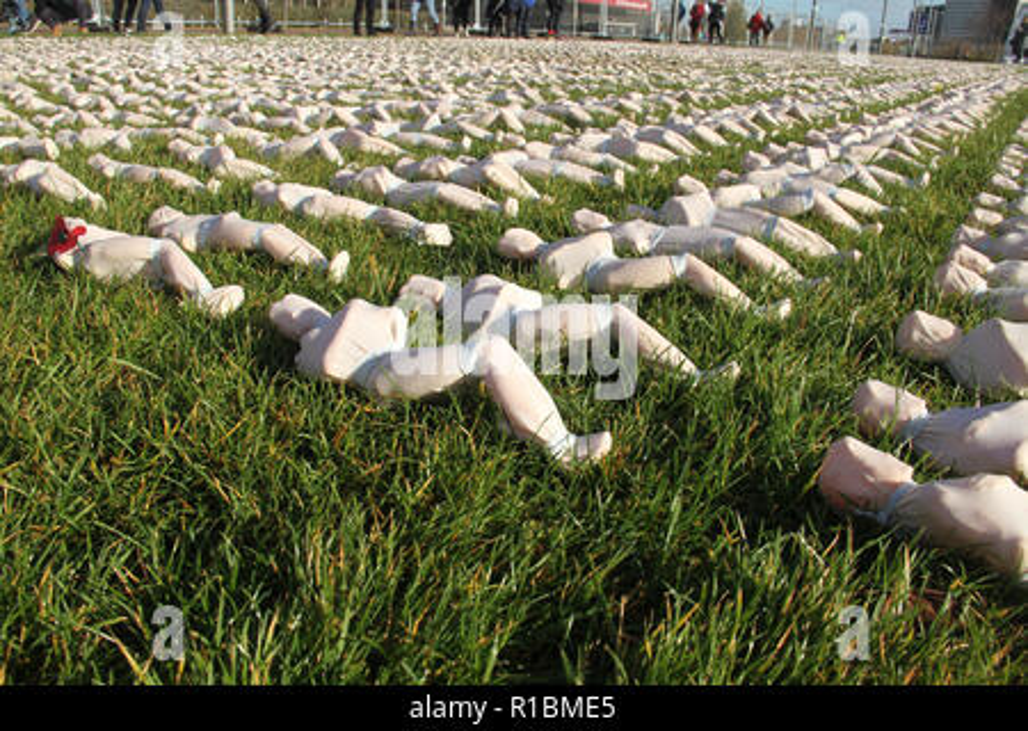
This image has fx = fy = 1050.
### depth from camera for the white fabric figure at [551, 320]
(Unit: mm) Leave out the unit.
848

